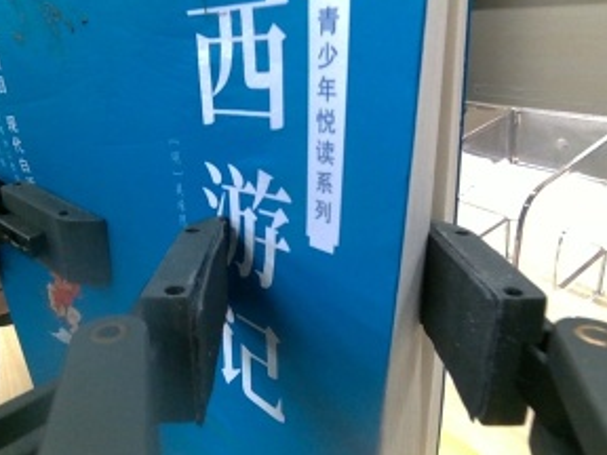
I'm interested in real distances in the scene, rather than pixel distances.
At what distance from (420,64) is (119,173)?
0.088 m

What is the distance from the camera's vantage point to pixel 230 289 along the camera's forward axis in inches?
4.25

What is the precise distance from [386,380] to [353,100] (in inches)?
2.07

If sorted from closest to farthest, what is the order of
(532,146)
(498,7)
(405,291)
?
(405,291) → (532,146) → (498,7)

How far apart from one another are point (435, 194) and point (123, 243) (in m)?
0.093

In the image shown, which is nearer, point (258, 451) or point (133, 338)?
point (133, 338)

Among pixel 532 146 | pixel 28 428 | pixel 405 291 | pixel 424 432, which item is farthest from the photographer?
pixel 532 146

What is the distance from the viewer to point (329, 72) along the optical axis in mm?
77

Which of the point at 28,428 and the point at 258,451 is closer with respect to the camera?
the point at 28,428

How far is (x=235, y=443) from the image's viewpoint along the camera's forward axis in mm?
139

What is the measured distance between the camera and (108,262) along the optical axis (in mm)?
140

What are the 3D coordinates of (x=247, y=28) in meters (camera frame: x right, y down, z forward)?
(-0.010, -0.036, 0.082)

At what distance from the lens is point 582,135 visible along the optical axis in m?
0.339

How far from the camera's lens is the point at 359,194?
0.268 feet

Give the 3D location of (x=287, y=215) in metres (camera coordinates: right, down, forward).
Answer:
(-0.003, -0.002, 0.091)

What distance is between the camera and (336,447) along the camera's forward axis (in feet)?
0.334

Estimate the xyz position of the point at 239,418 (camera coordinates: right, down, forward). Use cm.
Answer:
(-1.9, 5.5, 13.2)

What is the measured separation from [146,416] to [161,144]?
8.7 cm

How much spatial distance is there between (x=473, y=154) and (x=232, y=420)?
1.084ft

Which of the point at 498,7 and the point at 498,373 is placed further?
the point at 498,7

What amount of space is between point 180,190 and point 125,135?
25 millimetres

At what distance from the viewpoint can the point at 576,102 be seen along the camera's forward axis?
1.407 m

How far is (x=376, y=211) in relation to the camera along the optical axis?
3.18 inches
